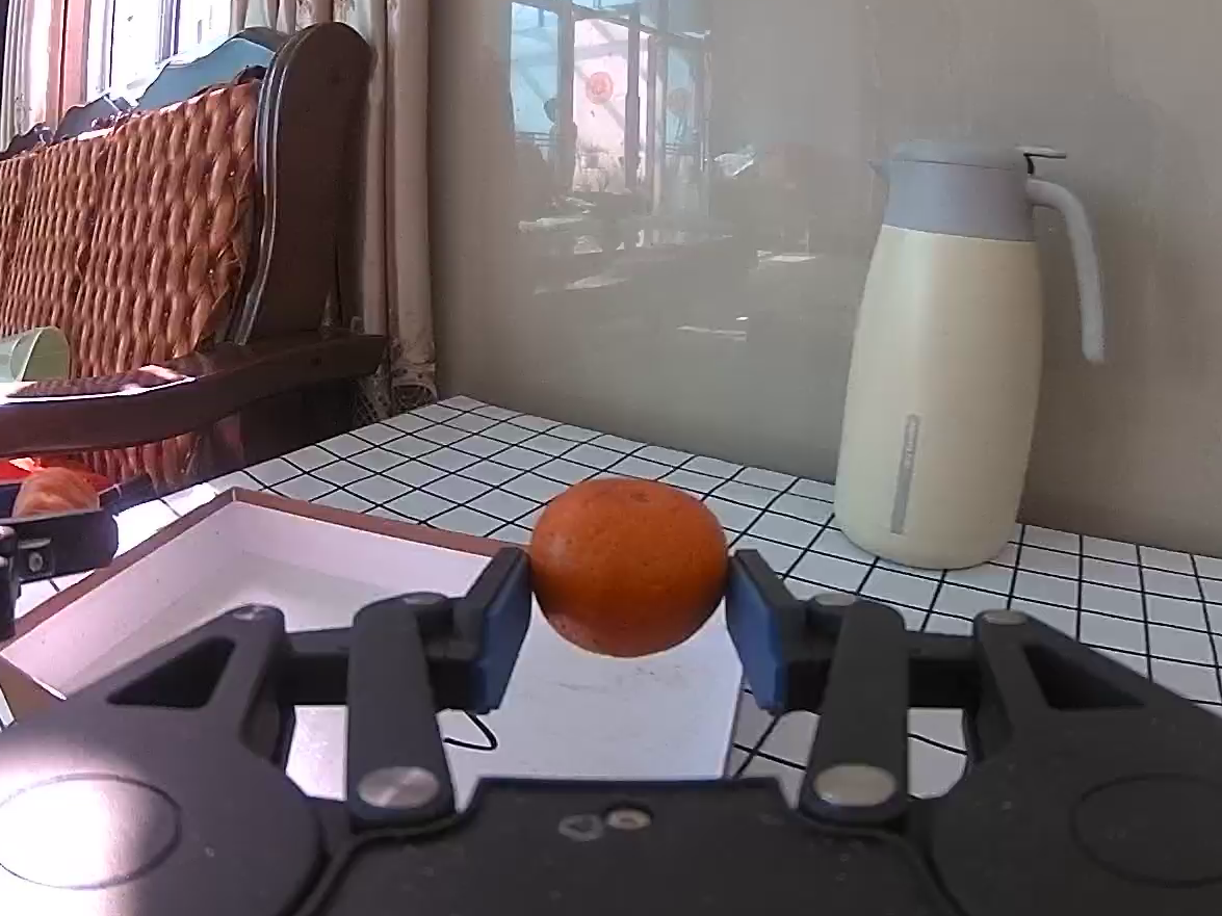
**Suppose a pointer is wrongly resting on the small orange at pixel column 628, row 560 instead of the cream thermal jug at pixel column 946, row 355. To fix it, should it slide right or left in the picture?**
right

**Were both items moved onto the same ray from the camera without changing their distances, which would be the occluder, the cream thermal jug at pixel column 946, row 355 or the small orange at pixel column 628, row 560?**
the small orange

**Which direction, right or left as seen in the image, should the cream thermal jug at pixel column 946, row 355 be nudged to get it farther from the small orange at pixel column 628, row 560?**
right

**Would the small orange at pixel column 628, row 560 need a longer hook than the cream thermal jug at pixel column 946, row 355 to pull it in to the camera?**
no

